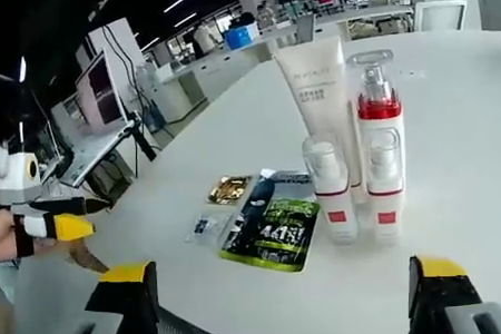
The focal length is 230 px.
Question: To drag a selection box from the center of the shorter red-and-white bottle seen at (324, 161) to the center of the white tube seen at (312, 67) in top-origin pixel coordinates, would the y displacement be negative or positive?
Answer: negative

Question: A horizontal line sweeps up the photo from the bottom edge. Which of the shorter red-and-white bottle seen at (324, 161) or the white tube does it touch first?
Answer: the shorter red-and-white bottle

